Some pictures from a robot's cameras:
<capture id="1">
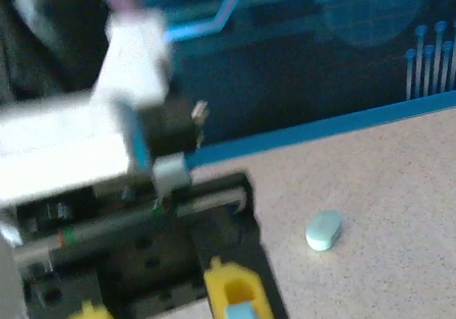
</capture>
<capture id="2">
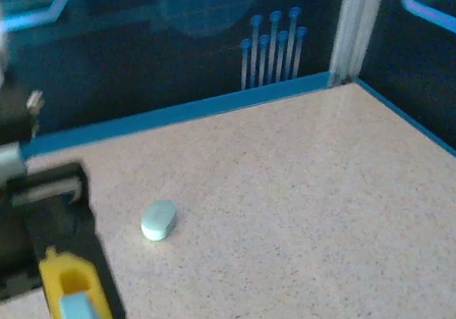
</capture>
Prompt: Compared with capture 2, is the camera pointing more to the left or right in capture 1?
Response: left

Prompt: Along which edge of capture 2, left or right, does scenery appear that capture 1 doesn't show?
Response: right

